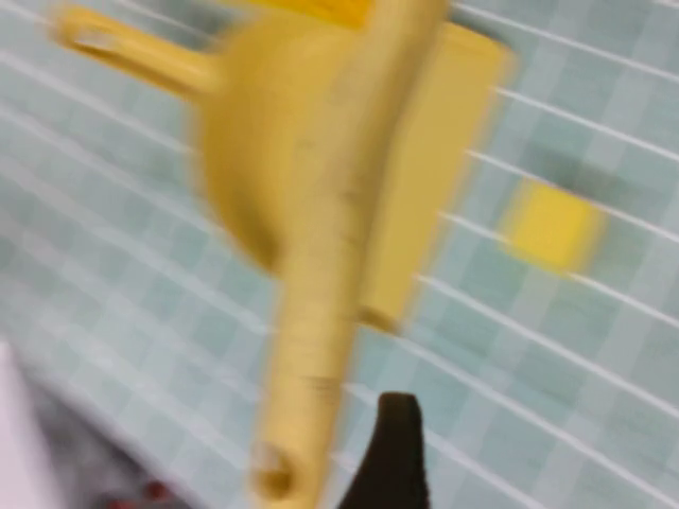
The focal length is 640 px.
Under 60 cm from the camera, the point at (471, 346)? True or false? true
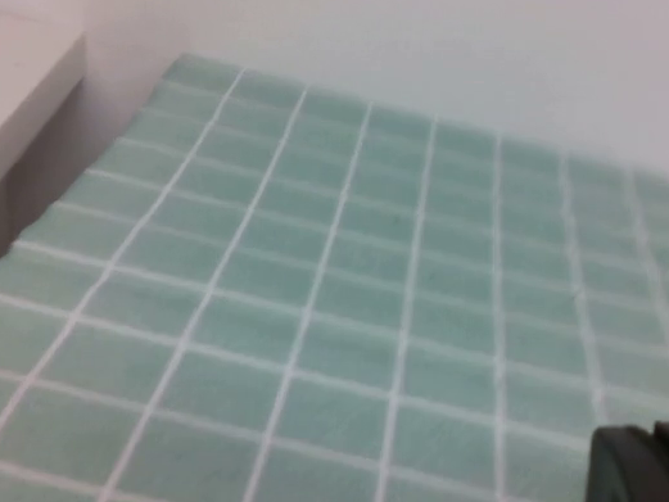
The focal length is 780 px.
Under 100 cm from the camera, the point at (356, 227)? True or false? true
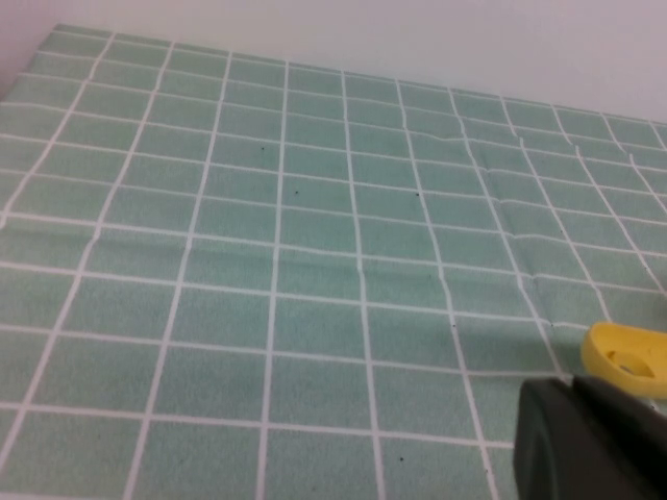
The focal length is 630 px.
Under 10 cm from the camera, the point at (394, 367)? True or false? false
